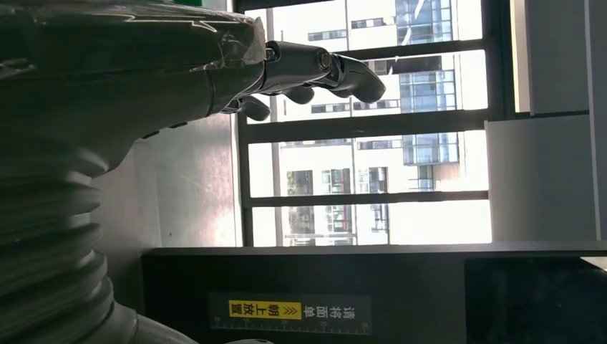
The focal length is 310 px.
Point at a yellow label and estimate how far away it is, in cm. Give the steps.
Position in the image: (262, 309)
Endpoints: (229, 309), (300, 311)
Size in pixels = √((300 − 229)² + (311 − 309)²) = 71 px
Actual size ≈ 8.4 cm
Depth = focal length × actual size ÷ size in pixels = 310 × 8.4 ÷ 71 = 36.7 cm
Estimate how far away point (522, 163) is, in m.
1.59
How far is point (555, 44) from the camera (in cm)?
152.9
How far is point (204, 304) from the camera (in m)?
0.36
